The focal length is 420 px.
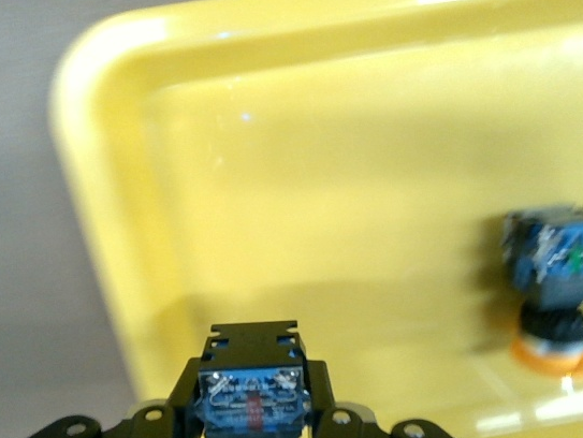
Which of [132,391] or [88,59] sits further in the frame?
[132,391]

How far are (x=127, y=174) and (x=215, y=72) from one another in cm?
5.5

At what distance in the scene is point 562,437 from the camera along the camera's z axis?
23.9 centimetres

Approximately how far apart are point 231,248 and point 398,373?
0.115 meters

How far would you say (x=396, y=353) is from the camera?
0.221 meters

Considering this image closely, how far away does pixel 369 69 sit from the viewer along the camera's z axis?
0.593 ft

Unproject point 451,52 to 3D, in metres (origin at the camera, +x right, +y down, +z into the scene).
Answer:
(0.069, -0.072, 0.182)

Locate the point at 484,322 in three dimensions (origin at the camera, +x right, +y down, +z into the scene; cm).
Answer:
(10.3, 5.6, 22.0)

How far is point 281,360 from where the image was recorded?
0.128m

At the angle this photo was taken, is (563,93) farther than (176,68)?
Yes

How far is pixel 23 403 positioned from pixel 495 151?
26.8cm

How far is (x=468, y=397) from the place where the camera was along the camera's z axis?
233 mm

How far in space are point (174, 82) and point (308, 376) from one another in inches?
5.00

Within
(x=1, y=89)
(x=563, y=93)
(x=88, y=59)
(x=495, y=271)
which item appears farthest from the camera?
(x=495, y=271)

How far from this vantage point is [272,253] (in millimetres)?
200

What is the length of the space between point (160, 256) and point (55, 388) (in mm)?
96

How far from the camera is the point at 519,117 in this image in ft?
0.629

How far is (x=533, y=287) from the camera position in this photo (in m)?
0.187

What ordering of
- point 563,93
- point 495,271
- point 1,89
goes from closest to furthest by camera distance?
point 1,89 < point 563,93 < point 495,271

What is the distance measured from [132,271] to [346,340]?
113 millimetres

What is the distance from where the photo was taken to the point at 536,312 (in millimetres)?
193

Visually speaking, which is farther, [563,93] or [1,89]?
[563,93]

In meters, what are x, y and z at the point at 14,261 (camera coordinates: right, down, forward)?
(-0.129, 0.020, 0.190)
